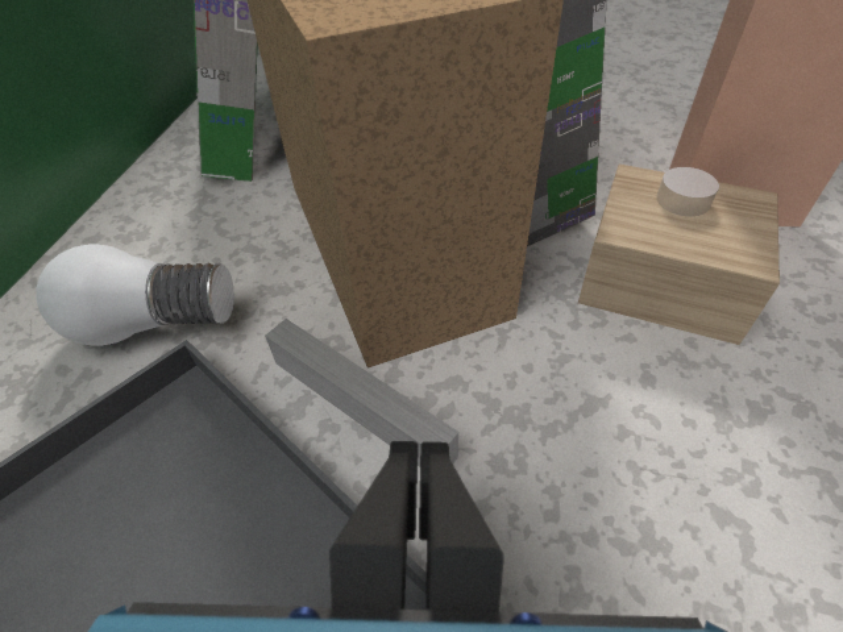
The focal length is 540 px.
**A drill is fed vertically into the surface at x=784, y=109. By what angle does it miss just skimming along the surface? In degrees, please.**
0

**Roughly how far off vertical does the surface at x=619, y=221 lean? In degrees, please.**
90

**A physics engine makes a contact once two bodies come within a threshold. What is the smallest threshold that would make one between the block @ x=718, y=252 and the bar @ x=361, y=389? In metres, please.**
0.094

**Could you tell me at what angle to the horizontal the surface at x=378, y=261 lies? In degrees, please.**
90

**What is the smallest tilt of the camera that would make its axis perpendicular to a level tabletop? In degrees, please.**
42

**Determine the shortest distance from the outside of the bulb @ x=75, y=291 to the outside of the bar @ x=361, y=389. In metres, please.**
0.023

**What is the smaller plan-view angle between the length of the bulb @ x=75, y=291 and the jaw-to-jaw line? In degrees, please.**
0

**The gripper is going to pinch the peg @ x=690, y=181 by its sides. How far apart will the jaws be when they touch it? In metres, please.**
0.022

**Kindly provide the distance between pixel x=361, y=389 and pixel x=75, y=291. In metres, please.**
0.117

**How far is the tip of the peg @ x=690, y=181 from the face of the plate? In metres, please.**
0.010

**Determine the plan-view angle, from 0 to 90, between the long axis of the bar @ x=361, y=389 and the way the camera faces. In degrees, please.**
50

